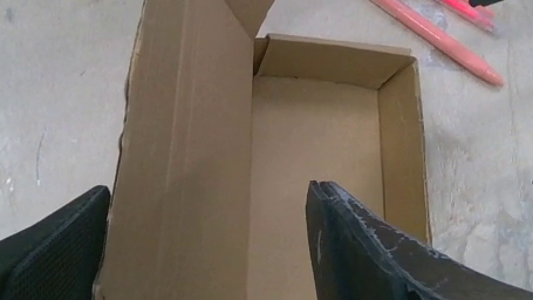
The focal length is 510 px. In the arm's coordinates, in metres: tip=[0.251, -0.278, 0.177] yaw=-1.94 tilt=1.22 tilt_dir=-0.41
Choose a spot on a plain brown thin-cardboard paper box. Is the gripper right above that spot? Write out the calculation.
Plain brown thin-cardboard paper box: at (205, 232)
Going straight down, the gripper lands at: (204, 219)
Offset right in the picture ≈ 0.001 m
Offset up in the picture ≈ -0.004 m
Picture right, in the arm's axes = (cos(yaw), sin(yaw)) = (cos(-1.94), sin(-1.94)) = (-0.361, -0.933)
Picture up, in the arm's axes = (-sin(yaw), cos(yaw)) = (0.933, -0.361)
Move = offset right × picture right + offset up × picture up = 0.001 × (-0.361, -0.933) + (-0.004) × (0.933, -0.361) = (-0.004, 0.001) m
Goal = tip + move = (0.251, -0.278) + (-0.004, 0.001) = (0.247, -0.277) m
Length of the move = √((-0.004)² + 0.001²) = 0.004 m
Lined up (within 0.02 m)? 0.004 < 0.02, so yes
